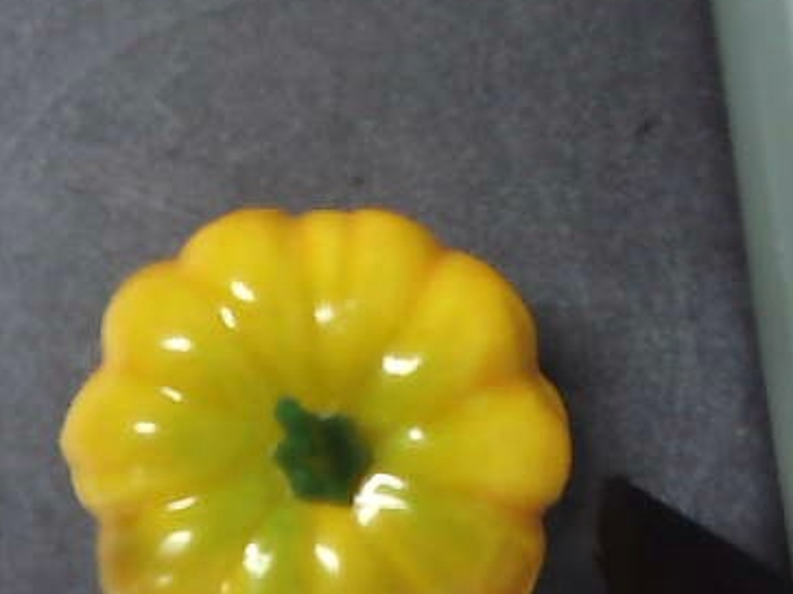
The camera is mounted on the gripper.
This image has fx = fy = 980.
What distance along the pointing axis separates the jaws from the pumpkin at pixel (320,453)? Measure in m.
0.010 m.

